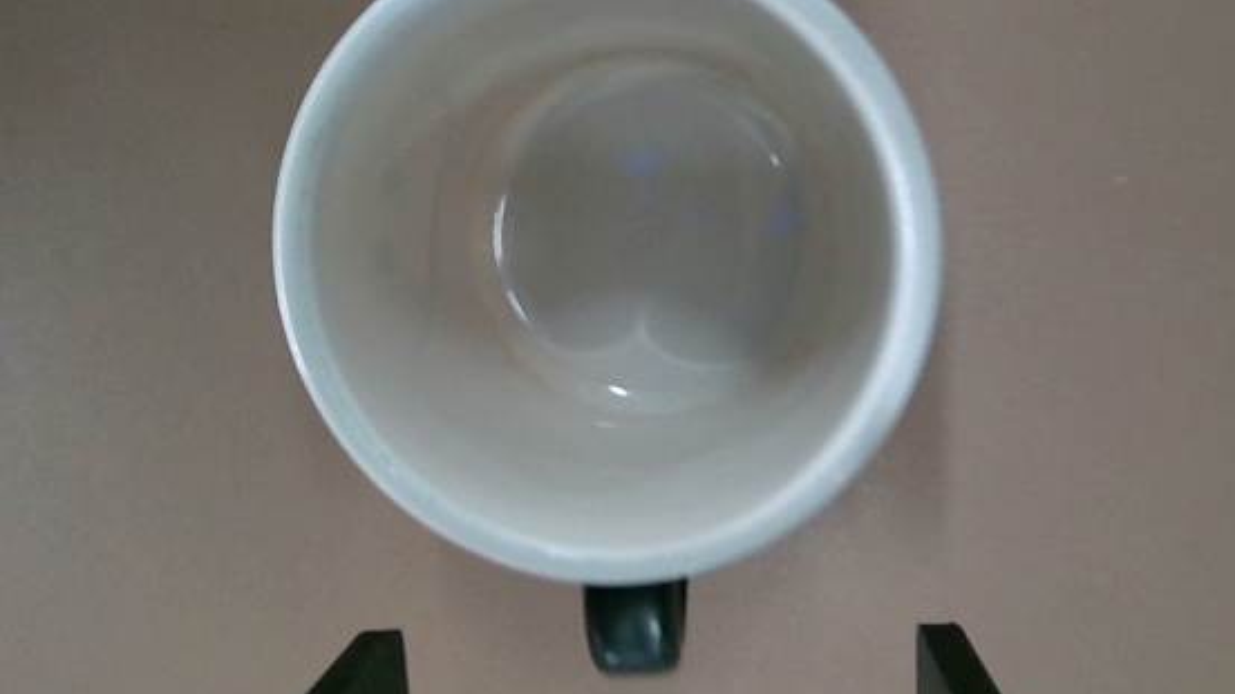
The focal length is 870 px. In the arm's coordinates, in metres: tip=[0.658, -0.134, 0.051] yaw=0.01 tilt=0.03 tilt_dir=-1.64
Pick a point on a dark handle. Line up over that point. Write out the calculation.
Dark handle: pixel (634, 621)
Where the gripper would land: (664, 638)
Offset right in the picture ≈ -0.004 m
Offset up in the picture ≈ 0.008 m
Picture right, in the arm's axes = (cos(yaw), sin(yaw)) = (cos(0.01), sin(0.01)) = (1.000, 0.010)
Picture up, in the arm's axes = (-sin(yaw), cos(yaw)) = (-0.010, 1.000)
Move = offset right × picture right + offset up × picture up = -0.004 × (1.000, 0.010) + 0.008 × (-0.010, 1.000) = (-0.004, 0.008) m
Goal = tip + move = (0.658, -0.134) + (-0.004, 0.008) = (0.654, -0.126) m
Length of the move = √((-0.004)² + 0.008²) = 0.009 m
Lined up already (within 0.02 m)? 0.009 < 0.02, so yes
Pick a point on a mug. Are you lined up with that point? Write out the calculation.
Mug: pixel (609, 213)
Where the gripper would land: (664, 638)
Offset right in the picture ≈ -0.014 m
Offset up in the picture ≈ 0.078 m
Picture right, in the arm's axes = (cos(yaw), sin(yaw)) = (cos(0.01), sin(0.01)) = (1.000, 0.010)
Picture up, in the arm's axes = (-sin(yaw), cos(yaw)) = (-0.010, 1.000)
Move = offset right × picture right + offset up × picture up = -0.014 × (1.000, 0.010) + 0.078 × (-0.010, 1.000) = (-0.015, 0.078) m
Goal = tip + move = (0.658, -0.134) + (-0.015, 0.078) = (0.643, -0.056) m
Length of the move = √((-0.015)² + 0.078²) = 0.079 m
Lined up (within 0.02 m)? 0.079 ≥ 0.02, so no
